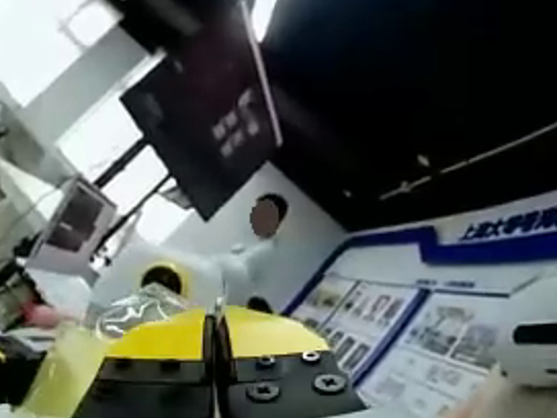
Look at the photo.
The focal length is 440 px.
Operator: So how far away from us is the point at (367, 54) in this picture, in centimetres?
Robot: 284.8 centimetres.
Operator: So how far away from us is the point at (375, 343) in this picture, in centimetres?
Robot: 265.5 centimetres.
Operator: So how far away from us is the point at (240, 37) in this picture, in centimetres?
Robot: 92.3 centimetres.
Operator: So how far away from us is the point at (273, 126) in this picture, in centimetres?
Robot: 126.6 centimetres.
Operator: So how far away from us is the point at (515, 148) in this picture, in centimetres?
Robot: 261.3 centimetres.
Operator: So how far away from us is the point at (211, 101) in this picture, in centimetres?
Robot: 98.4 centimetres.
